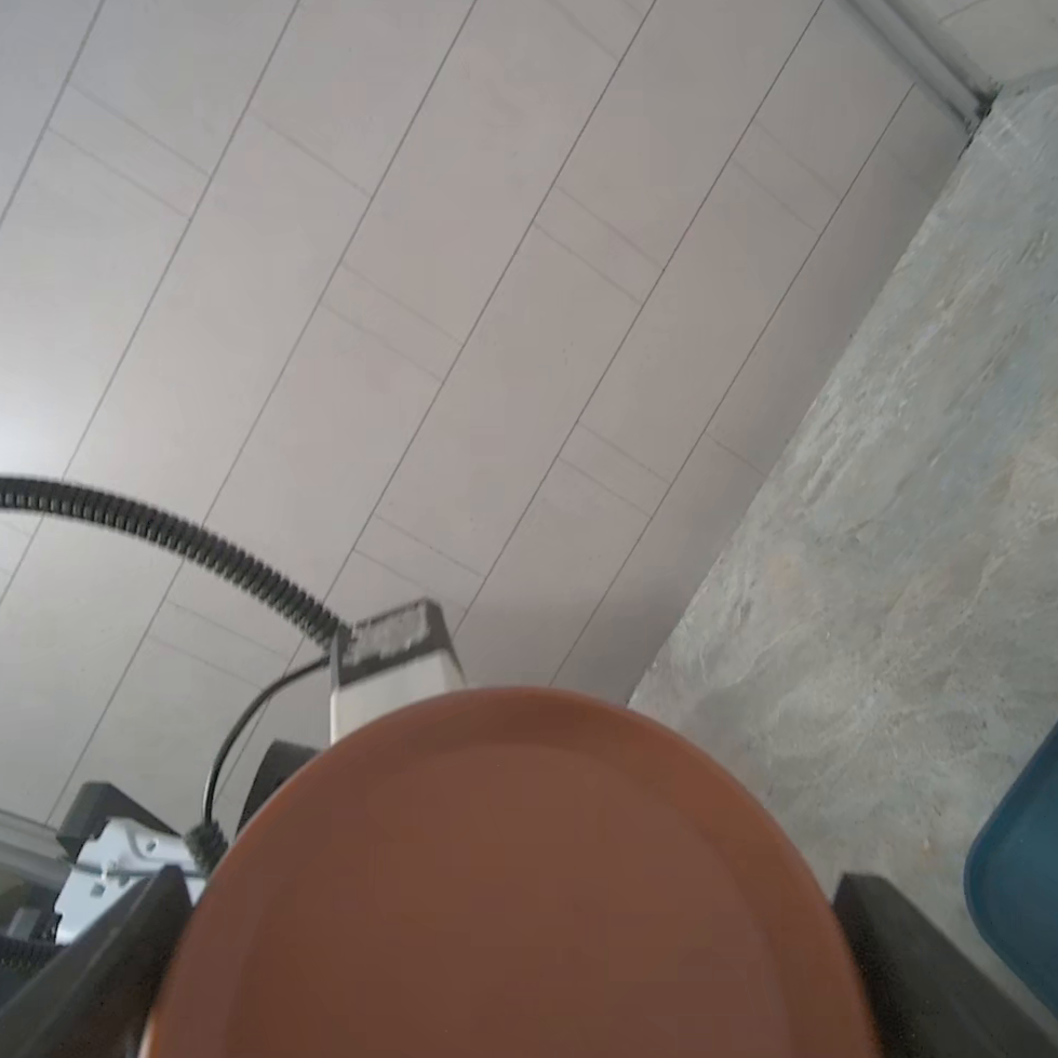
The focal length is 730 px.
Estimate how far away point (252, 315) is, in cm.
64.4
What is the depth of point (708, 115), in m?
0.669
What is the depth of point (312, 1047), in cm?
7.7
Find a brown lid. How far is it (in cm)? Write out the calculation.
Position in the image: (513, 906)
Opposite edges: (203, 895), (821, 895)
Size in the image = 821 - 203 = 618 px
Actual size ≈ 7.0 cm
Depth = focal length · actual size / size in the image = 730 · 7.0 / 618 = 8.3 cm
